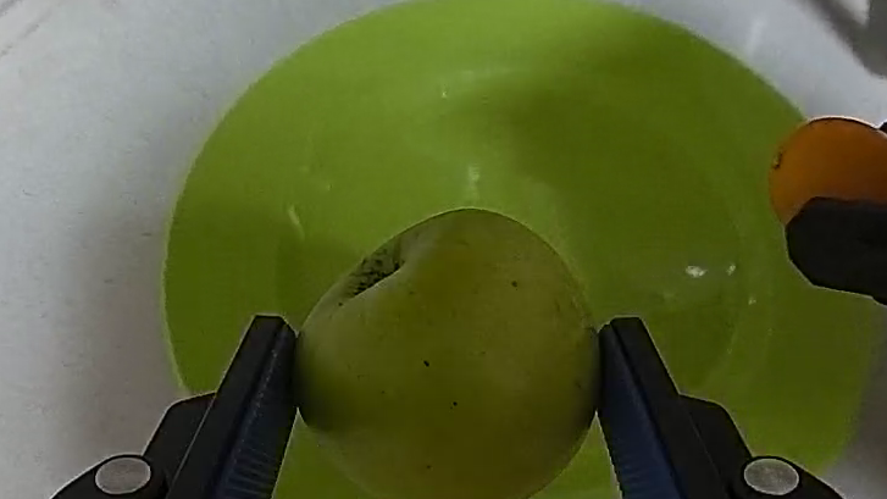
### Is the green apple wider than 0.07 m in width?
Options: Yes | No
No

### To end up at the orange fruit at pixel (843, 159), should the green plate at pixel (586, 121) be nudged left or right?
Options: left | right
right

### The green apple doesn't move. Which way, right or left, does the green plate at pixel (586, 121) need to travel in the image to reach it?
Options: right | left
left

